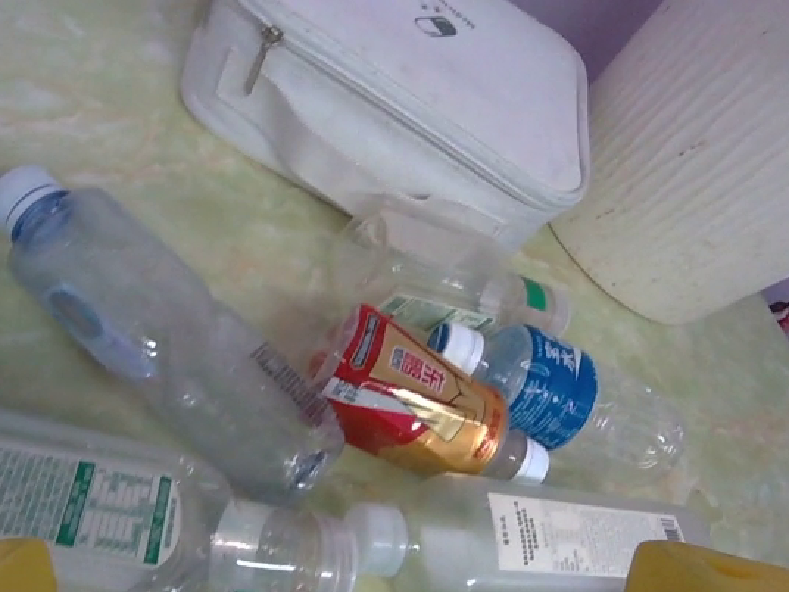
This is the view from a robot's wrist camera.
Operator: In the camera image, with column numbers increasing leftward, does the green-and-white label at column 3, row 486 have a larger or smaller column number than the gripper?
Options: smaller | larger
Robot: larger
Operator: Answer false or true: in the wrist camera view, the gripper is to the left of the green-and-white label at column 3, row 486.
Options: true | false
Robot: false
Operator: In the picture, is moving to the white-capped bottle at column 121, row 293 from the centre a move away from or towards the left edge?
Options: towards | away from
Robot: towards
